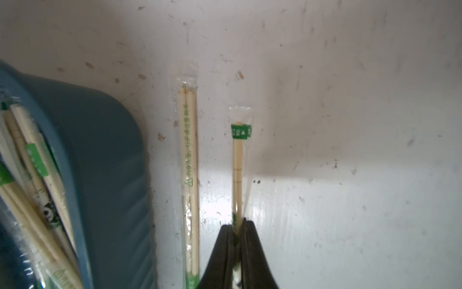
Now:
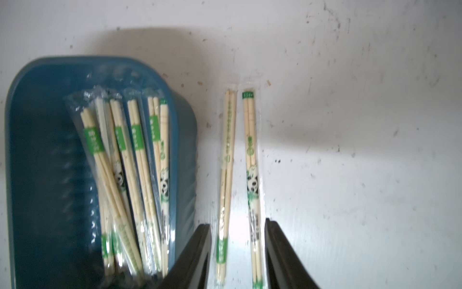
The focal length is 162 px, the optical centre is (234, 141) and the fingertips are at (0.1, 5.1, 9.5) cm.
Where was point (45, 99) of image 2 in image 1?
out of view
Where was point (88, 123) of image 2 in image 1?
out of view
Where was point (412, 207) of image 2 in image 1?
[422, 232]
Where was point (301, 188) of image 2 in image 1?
[287, 213]
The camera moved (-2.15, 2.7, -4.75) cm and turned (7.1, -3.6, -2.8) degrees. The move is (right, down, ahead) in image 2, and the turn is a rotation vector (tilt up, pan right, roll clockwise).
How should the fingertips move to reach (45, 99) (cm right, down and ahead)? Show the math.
Match in image 1: out of view, so can't triangulate
Depth by eye: about 15.3 cm
Right of the camera: about -17.9 cm
Down from the camera: about -3.7 cm
Offset = (right, down, depth) - fingertips = (-17.9, -3.7, 15.3) - (0.1, 5.1, 9.5) = (-18.0, -8.8, 5.8) cm
Would the fingertips close on that exact spot? no
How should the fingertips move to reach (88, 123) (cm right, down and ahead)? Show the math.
Match in image 1: out of view, so can't triangulate
Depth by eye: about 18.2 cm
Right of the camera = (x - centre x) * depth / focal length = (88 - 234) * 18.2 / 162 = -16.4 cm
Down from the camera = (y - centre y) * depth / focal length = (123 - 141) * 18.2 / 162 = -2.0 cm
Offset = (right, down, depth) - fingertips = (-16.4, -2.0, 18.2) - (0.1, 5.1, 9.5) = (-16.5, -7.1, 8.7) cm
Would the fingertips close on that exact spot? no
